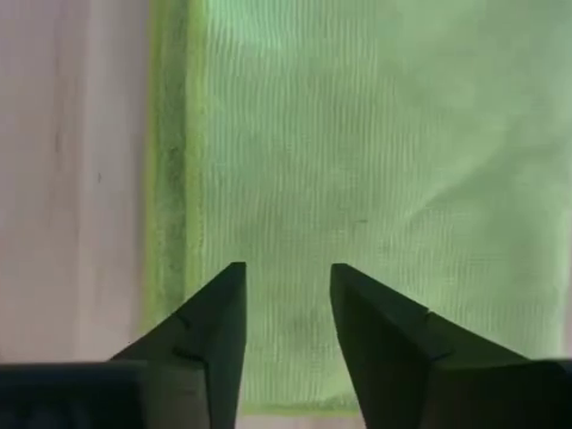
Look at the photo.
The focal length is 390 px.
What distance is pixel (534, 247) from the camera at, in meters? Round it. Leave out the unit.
0.15
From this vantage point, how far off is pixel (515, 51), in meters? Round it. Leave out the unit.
0.14
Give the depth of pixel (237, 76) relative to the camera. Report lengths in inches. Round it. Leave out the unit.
5
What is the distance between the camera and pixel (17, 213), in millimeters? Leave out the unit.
126
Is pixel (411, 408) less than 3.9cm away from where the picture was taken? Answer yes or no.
no
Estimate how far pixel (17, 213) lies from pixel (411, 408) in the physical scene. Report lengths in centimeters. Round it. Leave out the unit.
13
